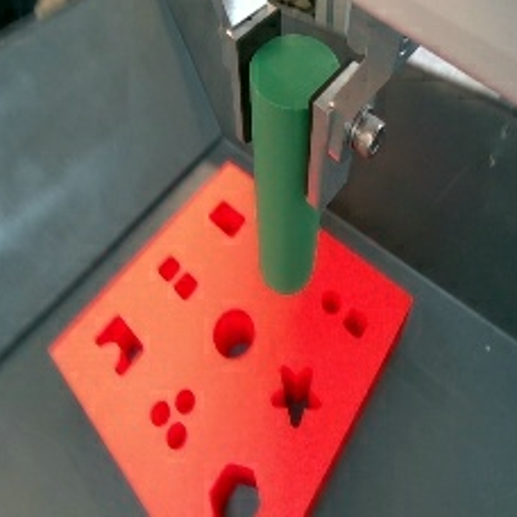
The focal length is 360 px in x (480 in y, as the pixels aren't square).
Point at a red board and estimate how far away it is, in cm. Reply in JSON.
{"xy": [200, 382], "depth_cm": 28.5}
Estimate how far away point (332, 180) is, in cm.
12.7
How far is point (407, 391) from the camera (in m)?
0.318
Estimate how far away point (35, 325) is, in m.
0.374
